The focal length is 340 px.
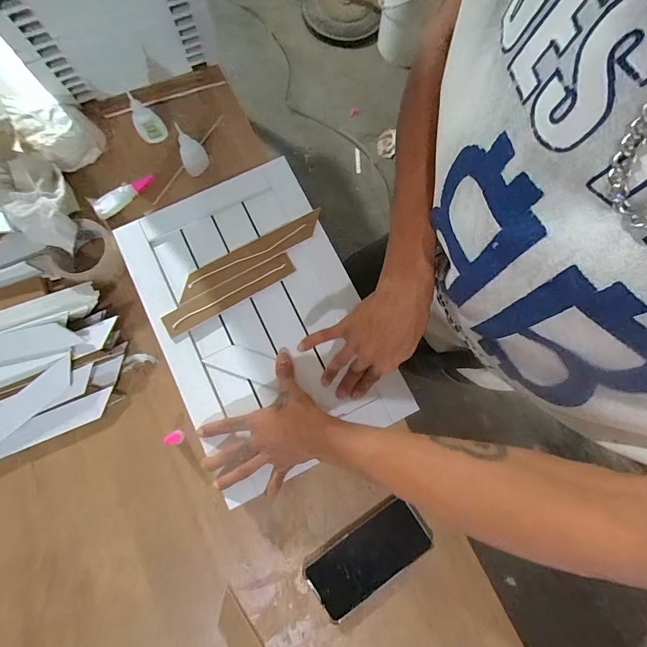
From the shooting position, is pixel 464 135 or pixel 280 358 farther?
pixel 280 358

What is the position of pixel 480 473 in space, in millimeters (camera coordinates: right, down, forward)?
(120, 115, 260)

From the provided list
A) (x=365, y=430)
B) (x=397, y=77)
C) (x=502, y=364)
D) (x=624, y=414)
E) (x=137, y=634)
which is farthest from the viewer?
(x=397, y=77)

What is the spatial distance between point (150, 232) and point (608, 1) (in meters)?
0.505

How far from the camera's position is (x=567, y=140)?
153 mm

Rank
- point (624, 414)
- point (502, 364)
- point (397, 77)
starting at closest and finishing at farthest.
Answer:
point (624, 414) < point (502, 364) < point (397, 77)

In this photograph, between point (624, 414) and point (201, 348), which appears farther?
point (201, 348)

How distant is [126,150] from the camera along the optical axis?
56.6 cm

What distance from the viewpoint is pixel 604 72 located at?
135mm

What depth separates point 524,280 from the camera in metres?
0.203

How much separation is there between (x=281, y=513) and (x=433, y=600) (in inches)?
8.95

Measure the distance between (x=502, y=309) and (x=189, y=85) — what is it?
0.636 meters

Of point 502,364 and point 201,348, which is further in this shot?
point 201,348

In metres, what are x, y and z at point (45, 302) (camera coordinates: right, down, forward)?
(-0.388, -0.030, 0.474)

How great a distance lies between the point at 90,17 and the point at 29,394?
51.5 cm

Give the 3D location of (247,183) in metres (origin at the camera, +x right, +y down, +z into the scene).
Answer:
(-0.114, -0.211, 0.511)

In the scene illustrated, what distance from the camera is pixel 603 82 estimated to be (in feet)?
0.448

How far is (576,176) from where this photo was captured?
15.8 cm

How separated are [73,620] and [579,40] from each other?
28.52 inches

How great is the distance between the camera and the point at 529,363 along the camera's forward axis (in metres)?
0.266

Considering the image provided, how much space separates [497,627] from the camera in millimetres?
435

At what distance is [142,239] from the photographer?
1.586 feet

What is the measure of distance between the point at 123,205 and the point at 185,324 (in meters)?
0.239
